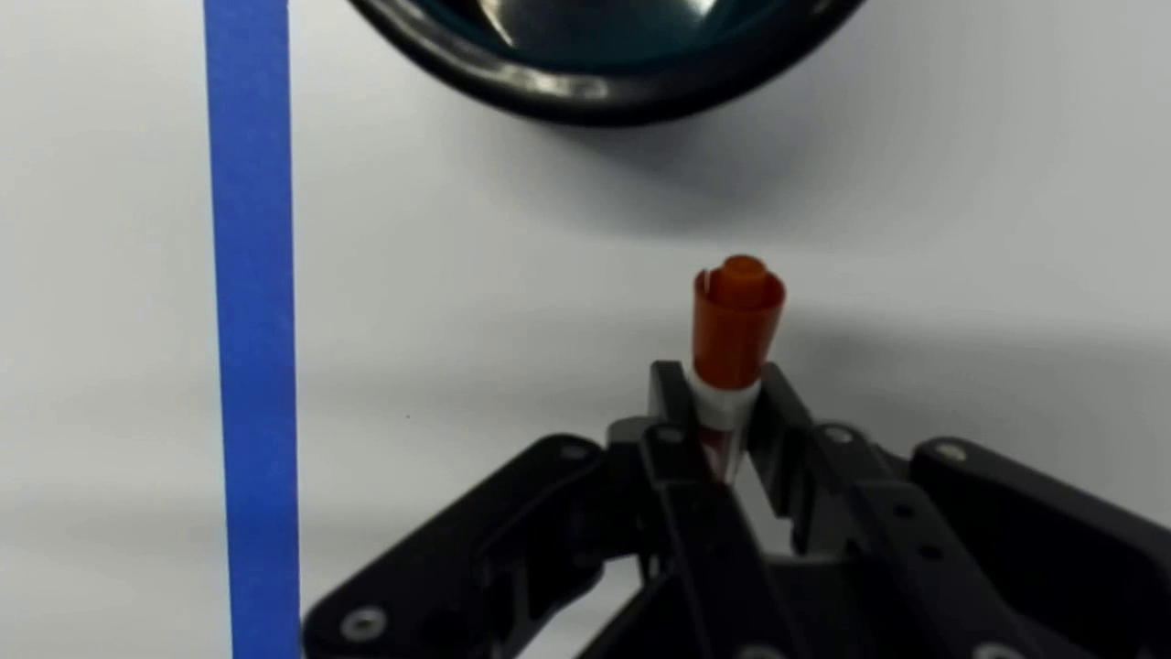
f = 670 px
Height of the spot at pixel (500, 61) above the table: 8.5cm.
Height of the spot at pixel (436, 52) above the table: 8.5cm.
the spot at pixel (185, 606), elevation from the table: 0.0cm.
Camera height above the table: 20.5cm.
